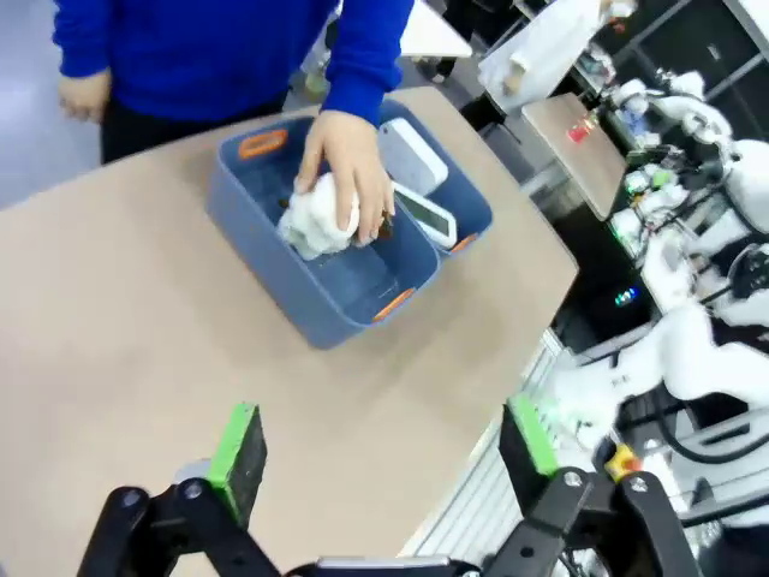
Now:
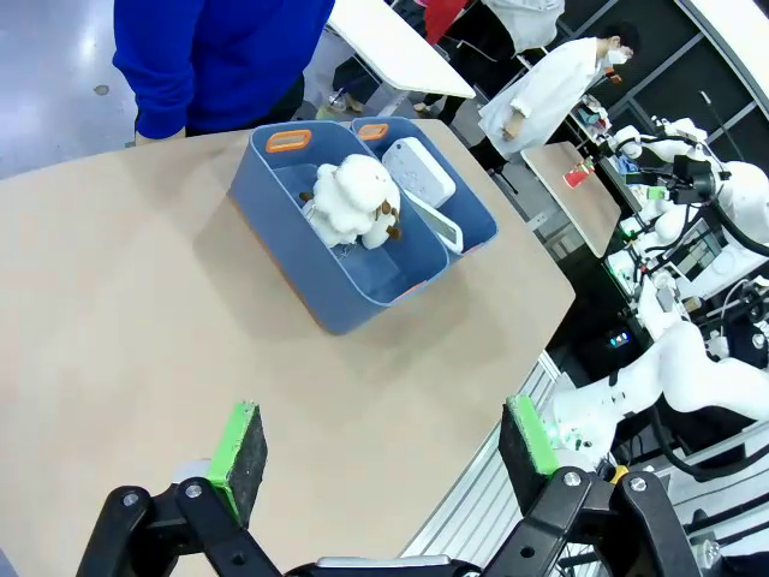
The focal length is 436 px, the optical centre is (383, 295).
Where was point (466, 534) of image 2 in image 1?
[464, 522]
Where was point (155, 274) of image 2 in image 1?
[133, 307]
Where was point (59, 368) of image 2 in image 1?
[50, 418]
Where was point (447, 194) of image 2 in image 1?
[438, 181]
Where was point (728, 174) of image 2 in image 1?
[738, 156]
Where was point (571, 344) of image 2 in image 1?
[577, 303]
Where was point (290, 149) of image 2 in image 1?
[266, 151]
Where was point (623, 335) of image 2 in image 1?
[630, 291]
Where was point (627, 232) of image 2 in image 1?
[633, 189]
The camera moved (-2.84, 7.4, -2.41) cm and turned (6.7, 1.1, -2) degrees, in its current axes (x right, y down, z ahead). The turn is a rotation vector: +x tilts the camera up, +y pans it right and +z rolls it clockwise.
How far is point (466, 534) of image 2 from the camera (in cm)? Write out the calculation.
Same point in image 1: (464, 522)
Lens distortion: too large to triangulate
Estimated depth ≈ 67.3 cm
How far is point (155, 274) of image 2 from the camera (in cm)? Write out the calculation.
Same point in image 1: (133, 307)
Lens distortion: too large to triangulate
Estimated depth ≈ 42.9 cm
